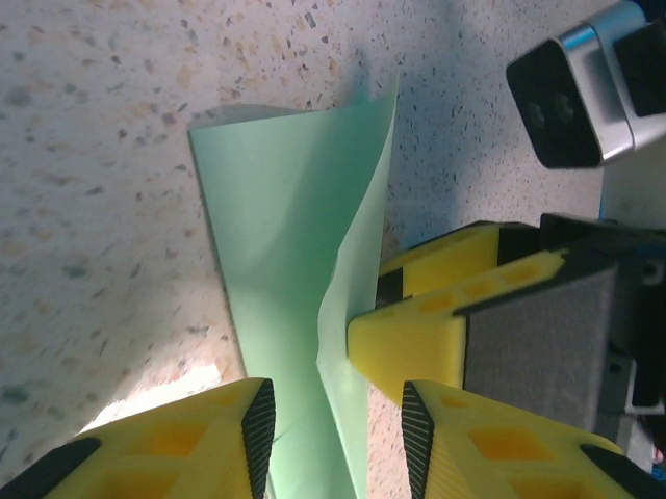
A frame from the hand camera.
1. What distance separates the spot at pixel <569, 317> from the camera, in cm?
About 9.3 cm.
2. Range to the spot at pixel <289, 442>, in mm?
About 139 mm.
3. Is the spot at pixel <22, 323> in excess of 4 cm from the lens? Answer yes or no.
Yes.
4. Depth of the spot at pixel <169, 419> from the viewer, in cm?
About 6.9 cm.
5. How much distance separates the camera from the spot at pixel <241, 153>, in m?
About 0.113 m.
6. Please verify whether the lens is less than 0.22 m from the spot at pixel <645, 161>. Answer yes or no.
Yes.
